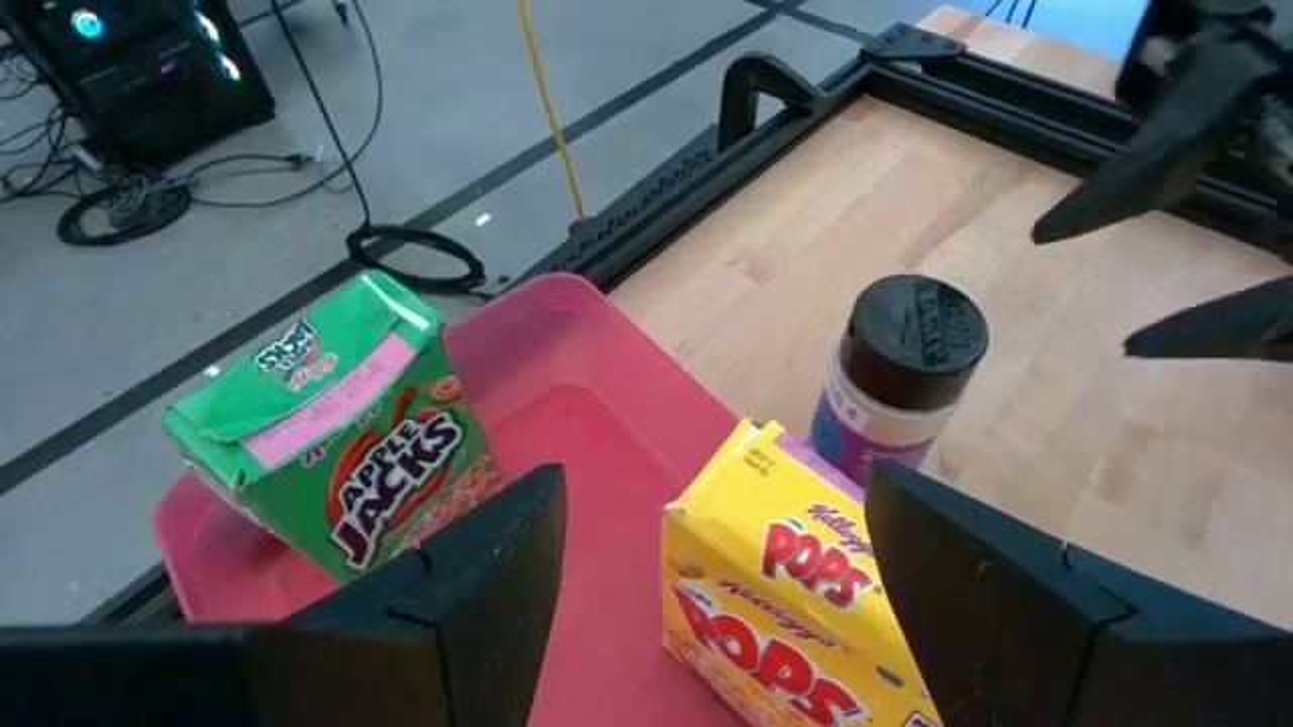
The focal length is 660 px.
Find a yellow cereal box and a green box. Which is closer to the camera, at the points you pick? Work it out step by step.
Yellow cereal box: at (782, 629), depth ≈ 17.2 cm
Green box: at (330, 435), depth ≈ 19.2 cm
Comparison: 17.2 < 19.2
Closer: yellow cereal box
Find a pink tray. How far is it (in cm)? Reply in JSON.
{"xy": [590, 404], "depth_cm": 32.6}
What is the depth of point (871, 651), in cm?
14.9
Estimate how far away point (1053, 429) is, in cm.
31.8
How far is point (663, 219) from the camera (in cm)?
39.3
